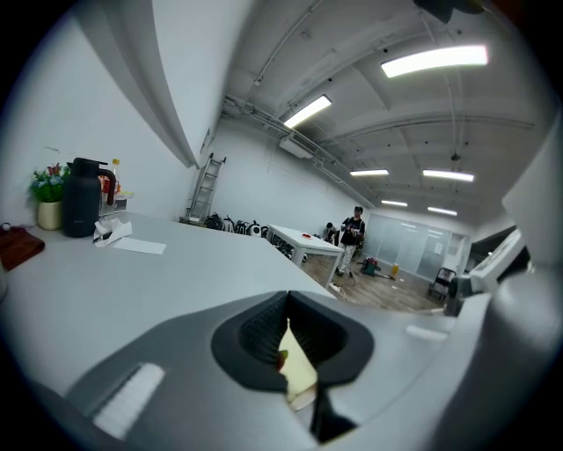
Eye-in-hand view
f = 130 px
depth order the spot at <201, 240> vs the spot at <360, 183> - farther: the spot at <360, 183>
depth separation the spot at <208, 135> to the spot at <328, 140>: 1.0 metres
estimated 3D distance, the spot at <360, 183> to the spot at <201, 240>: 5.8 metres
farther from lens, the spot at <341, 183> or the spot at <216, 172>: the spot at <341, 183>
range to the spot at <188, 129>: 1.0 metres
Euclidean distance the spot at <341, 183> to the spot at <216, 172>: 4.1 metres
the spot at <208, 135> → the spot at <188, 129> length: 1.5 metres
